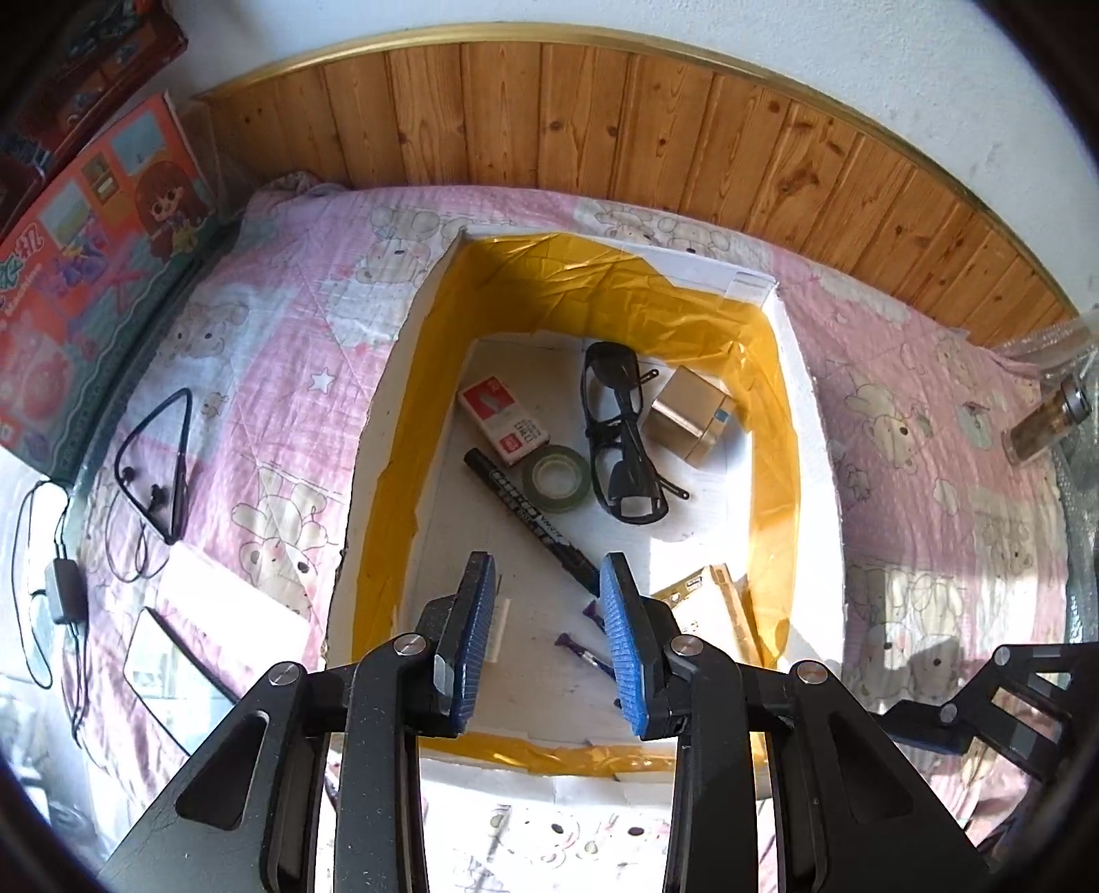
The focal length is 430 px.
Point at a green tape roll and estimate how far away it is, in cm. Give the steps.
Pixel: (556, 477)
Edges: (553, 443), (558, 513)
Span in the image = √((558 - 553)² + (513 - 443)²) = 70 px
Physical span ≈ 4.8 cm
Depth = focal length × physical span / span in the image = 430 × 4.8 / 70 = 29.5 cm
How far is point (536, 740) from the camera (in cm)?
21.4
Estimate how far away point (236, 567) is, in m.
0.247
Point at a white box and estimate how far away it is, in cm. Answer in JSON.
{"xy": [813, 439], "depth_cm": 18.8}
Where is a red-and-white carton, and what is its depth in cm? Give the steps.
Pixel: (503, 419)
Edges: (483, 431), (519, 403)
Span in the image = √((519 - 483)² + (431 - 403)²) = 46 px
Physical span ≈ 3.2 cm
Depth = focal length × physical span / span in the image = 430 × 3.2 / 46 = 29.9 cm
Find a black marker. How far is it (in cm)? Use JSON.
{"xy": [532, 512], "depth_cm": 26.5}
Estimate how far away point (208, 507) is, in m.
0.263
